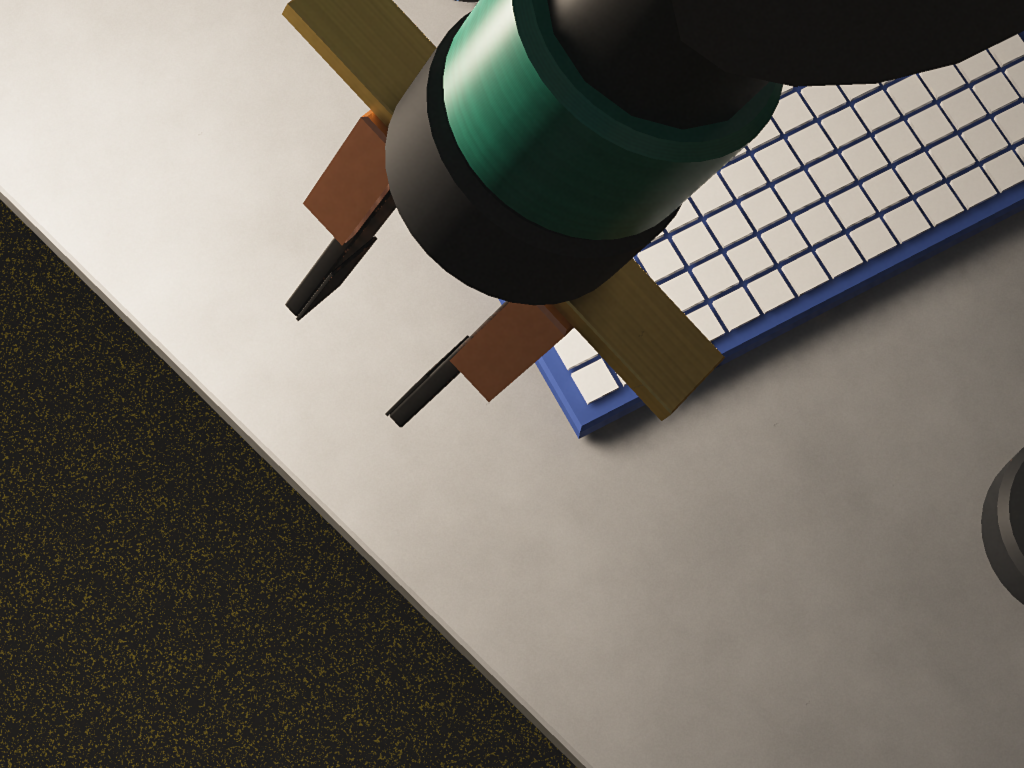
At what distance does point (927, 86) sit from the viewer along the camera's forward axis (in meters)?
0.86

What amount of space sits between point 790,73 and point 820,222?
1.749ft

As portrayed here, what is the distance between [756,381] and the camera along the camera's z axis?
82.8cm

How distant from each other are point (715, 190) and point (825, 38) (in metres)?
0.54

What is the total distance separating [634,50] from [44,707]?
1.46 m

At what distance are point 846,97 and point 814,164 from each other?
0.133 ft

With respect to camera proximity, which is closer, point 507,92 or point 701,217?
point 507,92

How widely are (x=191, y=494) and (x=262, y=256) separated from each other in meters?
0.93

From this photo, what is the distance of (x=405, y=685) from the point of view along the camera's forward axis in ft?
5.50

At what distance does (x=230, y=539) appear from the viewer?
1.72 m

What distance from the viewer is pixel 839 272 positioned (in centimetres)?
82.6

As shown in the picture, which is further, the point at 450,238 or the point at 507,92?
the point at 450,238

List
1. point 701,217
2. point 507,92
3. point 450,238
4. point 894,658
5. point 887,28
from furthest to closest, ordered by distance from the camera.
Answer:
point 701,217, point 894,658, point 450,238, point 507,92, point 887,28

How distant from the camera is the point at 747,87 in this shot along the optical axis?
33.9 cm

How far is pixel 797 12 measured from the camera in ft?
0.95

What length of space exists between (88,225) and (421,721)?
3.005 feet

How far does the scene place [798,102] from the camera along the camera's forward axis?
2.805 ft

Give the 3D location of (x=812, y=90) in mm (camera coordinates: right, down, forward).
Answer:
(147, -144, 857)

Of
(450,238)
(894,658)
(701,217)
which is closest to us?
(450,238)

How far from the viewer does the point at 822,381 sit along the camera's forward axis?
0.83 meters

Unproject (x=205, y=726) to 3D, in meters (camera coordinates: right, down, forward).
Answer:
(-0.291, 0.326, 1.663)

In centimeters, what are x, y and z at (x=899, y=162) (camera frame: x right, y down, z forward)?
(18.8, -10.7, 84.9)

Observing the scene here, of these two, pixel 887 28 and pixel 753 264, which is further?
pixel 753 264
